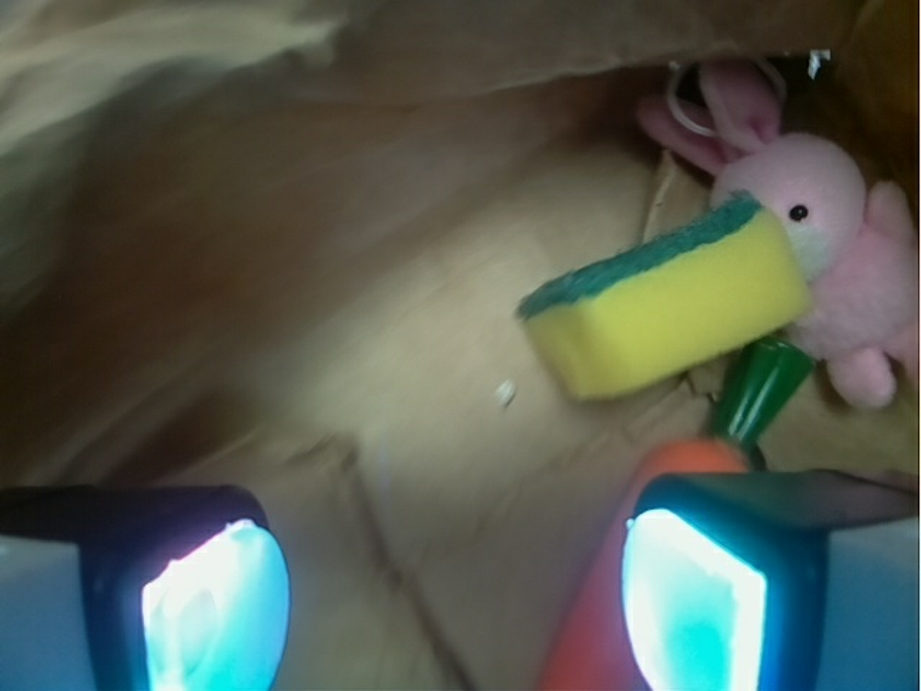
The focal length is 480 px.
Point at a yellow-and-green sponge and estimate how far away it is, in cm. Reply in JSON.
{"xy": [669, 301], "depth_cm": 10.0}
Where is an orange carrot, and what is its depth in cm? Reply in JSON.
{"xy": [593, 624], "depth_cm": 12.9}
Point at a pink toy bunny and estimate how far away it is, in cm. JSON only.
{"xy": [838, 249], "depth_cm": 11.1}
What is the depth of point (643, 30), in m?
0.091
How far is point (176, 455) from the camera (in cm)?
13.3
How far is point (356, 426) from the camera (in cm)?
13.8
